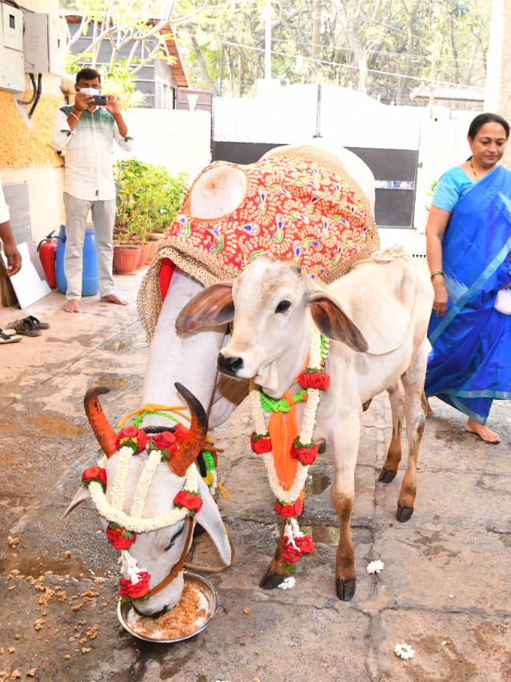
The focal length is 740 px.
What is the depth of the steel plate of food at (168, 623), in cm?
261.1
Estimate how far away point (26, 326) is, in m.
6.39
